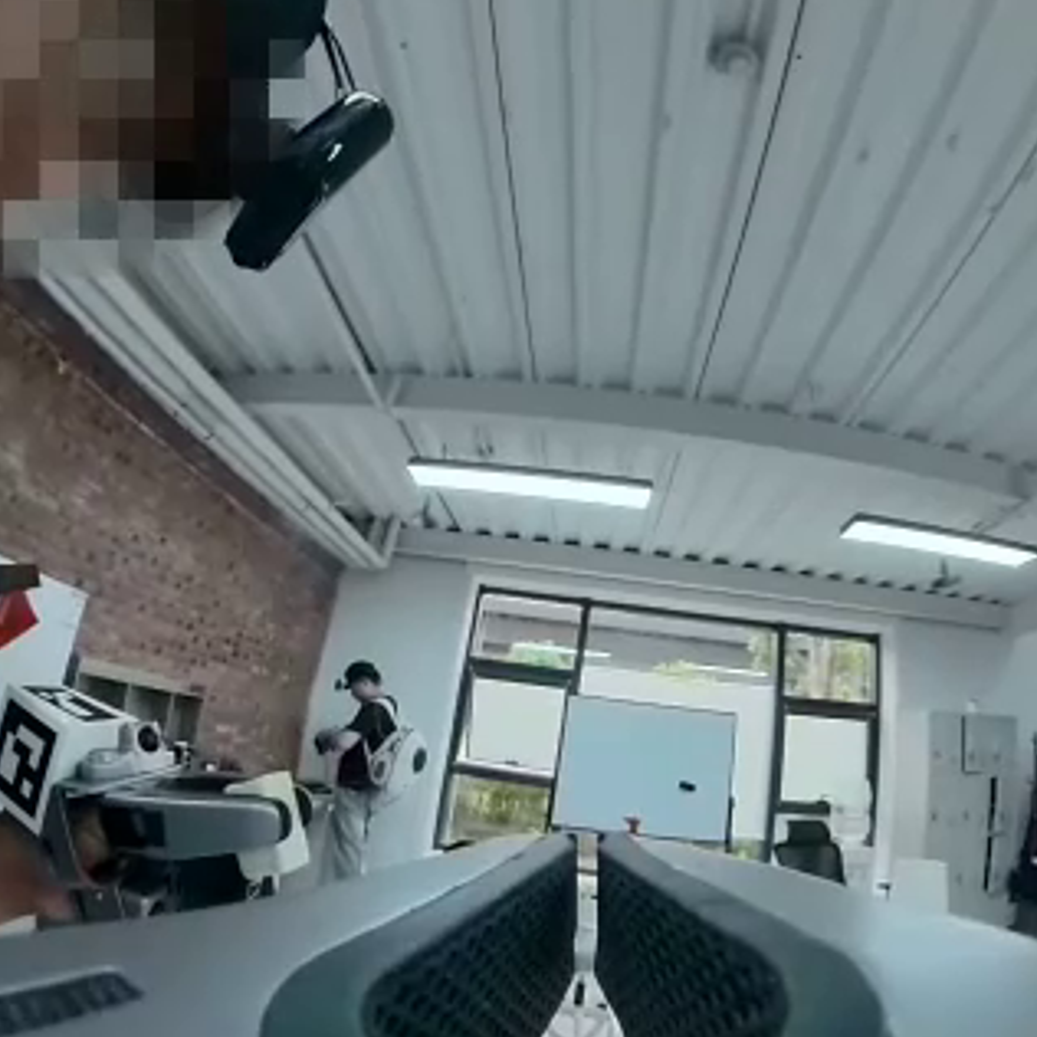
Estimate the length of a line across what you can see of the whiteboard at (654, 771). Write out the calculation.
True size ≈ 117.6 cm
Edge pixels: (560, 761), (733, 781)
Size in pixels = √((733 - 560)² + (781 - 761)²) = 174 px
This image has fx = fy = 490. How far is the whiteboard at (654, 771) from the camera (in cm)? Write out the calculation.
Depth = focal length × true size / size in pixels = 490 × 117.6 / 174 = 331.2 cm
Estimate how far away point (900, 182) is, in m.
1.029
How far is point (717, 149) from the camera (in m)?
1.089
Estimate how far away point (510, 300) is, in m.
1.732
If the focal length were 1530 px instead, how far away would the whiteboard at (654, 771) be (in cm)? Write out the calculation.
Depth = focal length × true size / size in pixels = 1530 × 117.6 / 174 = 1034.1 cm
